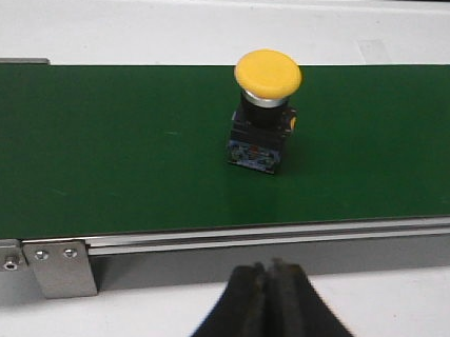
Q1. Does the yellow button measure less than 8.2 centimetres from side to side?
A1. yep

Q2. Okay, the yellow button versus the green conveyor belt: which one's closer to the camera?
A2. the yellow button

